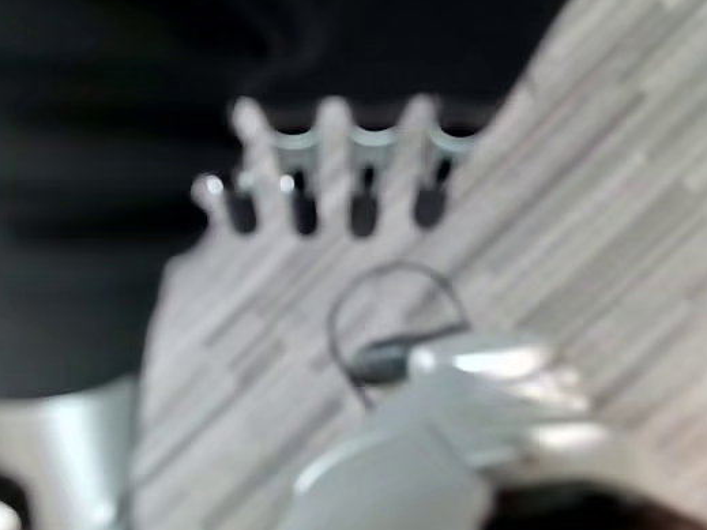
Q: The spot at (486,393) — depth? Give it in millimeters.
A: 269 millimeters
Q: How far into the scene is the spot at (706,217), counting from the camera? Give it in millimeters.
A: 529 millimeters
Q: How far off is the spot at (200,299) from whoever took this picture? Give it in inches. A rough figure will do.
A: 23 inches
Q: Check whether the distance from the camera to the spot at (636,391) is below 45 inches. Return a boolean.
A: true
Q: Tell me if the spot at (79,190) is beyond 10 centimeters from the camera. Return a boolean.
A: false
